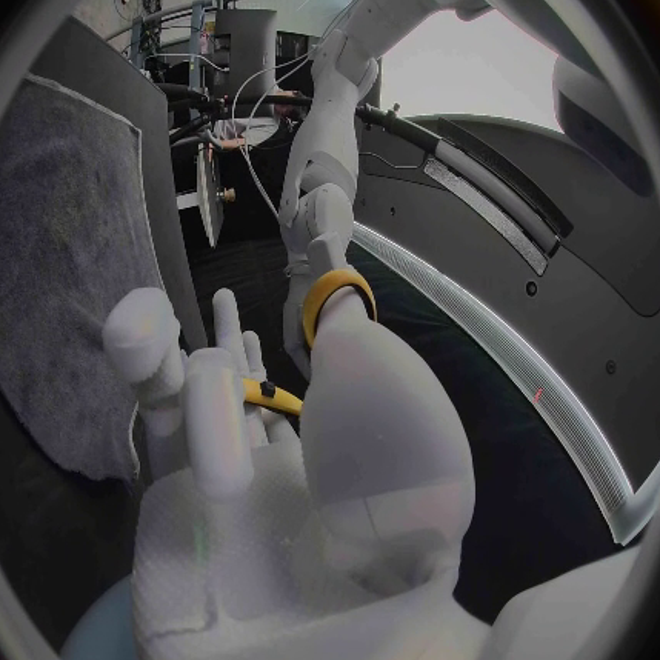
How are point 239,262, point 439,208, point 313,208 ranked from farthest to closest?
point 239,262, point 439,208, point 313,208

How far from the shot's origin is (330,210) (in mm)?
216

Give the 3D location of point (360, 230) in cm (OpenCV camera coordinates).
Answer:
(39.8, -101.2, 252.0)

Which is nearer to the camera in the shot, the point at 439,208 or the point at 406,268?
the point at 439,208

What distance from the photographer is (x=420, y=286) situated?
6.026 ft

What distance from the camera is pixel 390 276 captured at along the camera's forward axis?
6.751 feet

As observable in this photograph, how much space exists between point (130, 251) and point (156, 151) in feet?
0.69

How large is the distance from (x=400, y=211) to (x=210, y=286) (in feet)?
6.02

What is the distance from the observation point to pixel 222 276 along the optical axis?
5.458ft

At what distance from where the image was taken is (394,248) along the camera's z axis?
2047 mm

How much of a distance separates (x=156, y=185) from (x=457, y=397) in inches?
55.63

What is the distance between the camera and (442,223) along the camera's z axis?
1.49 meters

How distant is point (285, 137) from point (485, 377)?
238.1 centimetres

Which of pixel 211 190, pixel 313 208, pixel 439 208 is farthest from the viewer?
pixel 439 208

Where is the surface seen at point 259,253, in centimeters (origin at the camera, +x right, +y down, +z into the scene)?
(-76.0, -67.9, 212.5)

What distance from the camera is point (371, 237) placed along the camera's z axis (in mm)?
2363

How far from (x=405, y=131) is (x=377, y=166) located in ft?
6.13

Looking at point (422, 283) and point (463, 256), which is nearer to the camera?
point (463, 256)

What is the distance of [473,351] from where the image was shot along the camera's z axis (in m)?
1.37

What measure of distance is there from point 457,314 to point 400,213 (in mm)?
946

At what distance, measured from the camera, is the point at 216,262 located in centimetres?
188.4

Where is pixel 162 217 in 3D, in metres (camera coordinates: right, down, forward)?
(-0.319, -0.181, 0.299)

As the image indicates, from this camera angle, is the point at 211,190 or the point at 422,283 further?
the point at 422,283
